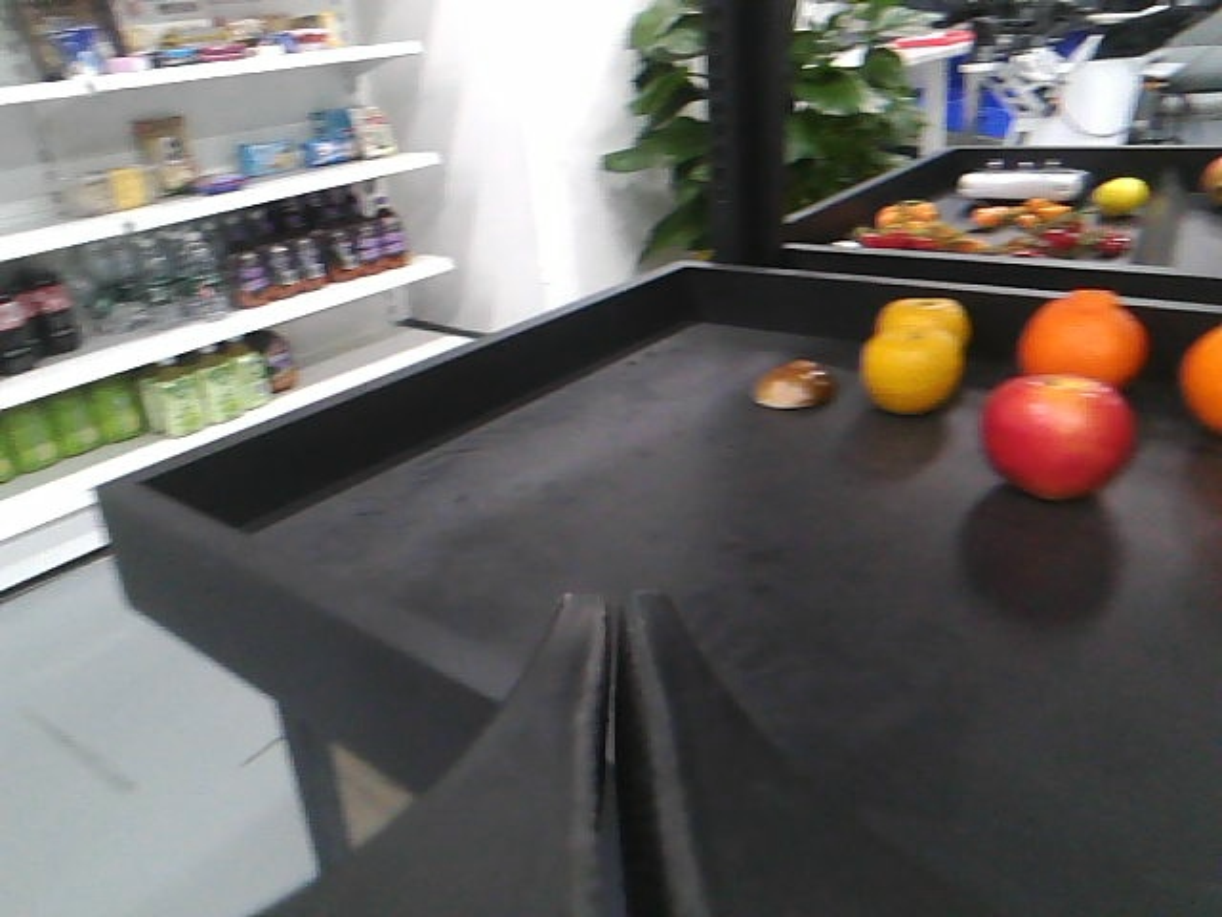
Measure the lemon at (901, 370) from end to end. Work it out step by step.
Real size: about 8.7 cm
Endpoints: (860, 370), (963, 370)
Apparent size = 963 - 860 = 103 px
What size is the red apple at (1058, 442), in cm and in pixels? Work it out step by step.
Real size: about 8.7 cm
Endpoints: (1058, 375), (1058, 499)
Apparent size = 499 - 375 = 124 px
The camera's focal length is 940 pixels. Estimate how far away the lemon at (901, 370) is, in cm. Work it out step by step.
Depth = focal length * real size / apparent size = 940 * 8.7 / 103 = 79.4 cm
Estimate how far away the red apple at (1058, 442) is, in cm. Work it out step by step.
Depth = focal length * real size / apparent size = 940 * 8.7 / 124 = 66.0 cm
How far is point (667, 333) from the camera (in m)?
1.120
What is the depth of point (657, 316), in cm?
111.3
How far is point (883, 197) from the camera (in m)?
1.507
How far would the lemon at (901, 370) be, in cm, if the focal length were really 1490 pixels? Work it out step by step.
Depth = focal length * real size / apparent size = 1490 * 8.7 / 103 = 125.9 cm
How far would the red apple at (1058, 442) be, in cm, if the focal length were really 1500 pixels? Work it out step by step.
Depth = focal length * real size / apparent size = 1500 * 8.7 / 124 = 105.2 cm
